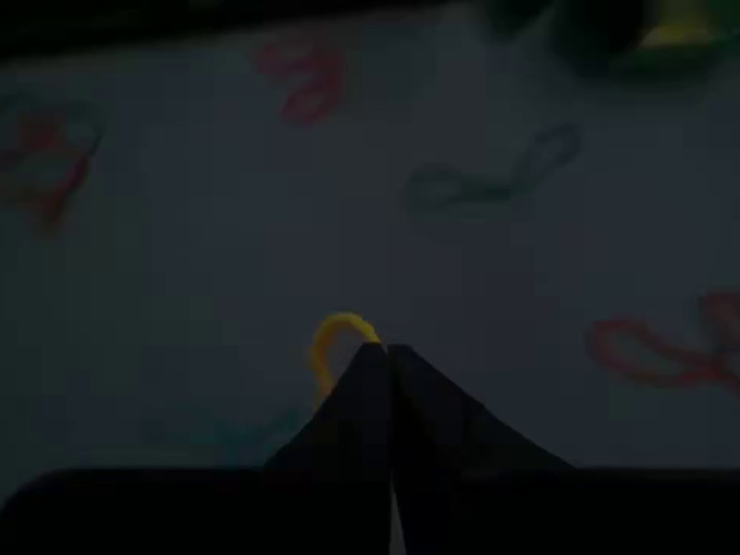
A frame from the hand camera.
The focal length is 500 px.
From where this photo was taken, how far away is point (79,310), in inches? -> Approximately 12.1 in.
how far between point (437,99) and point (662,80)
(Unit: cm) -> Close to 19.5 cm.
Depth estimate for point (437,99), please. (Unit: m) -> Close to 0.413 m.
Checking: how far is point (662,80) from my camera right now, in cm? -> Roughly 43.7 cm from the viewpoint.
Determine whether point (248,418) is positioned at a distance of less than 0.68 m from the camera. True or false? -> True.
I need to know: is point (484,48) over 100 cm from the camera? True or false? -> False.
